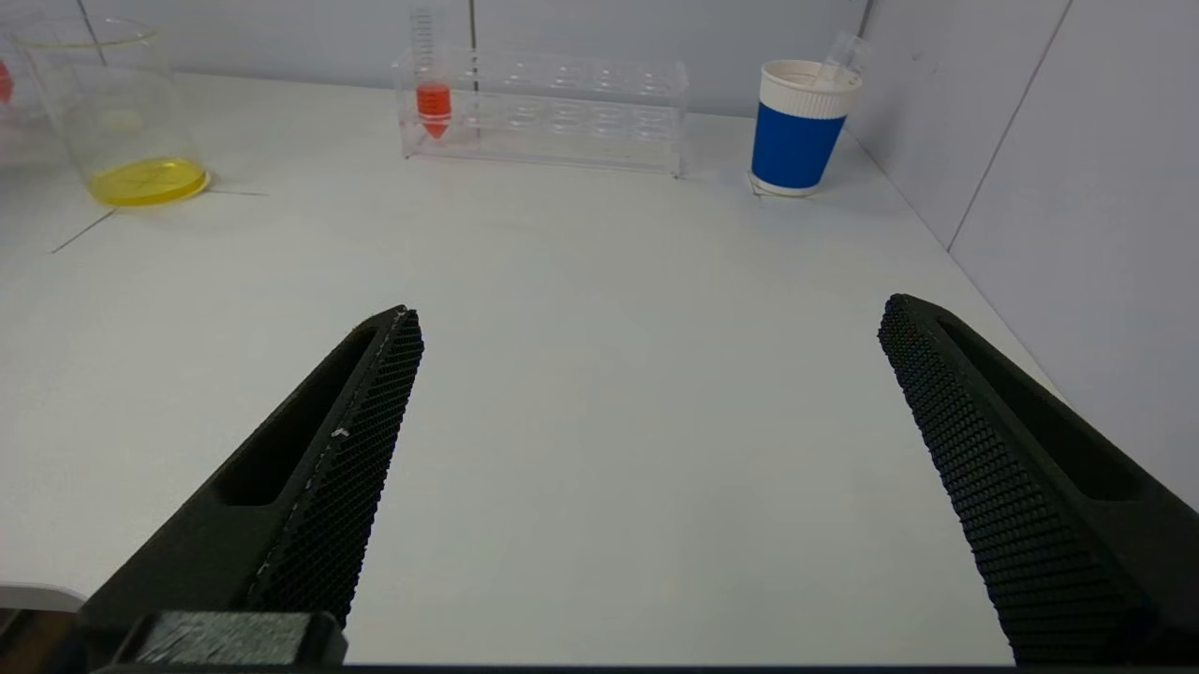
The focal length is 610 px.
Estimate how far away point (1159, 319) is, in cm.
28.1
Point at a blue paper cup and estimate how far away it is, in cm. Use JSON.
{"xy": [801, 109], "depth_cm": 45.6}
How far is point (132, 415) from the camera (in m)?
0.276
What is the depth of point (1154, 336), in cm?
28.3
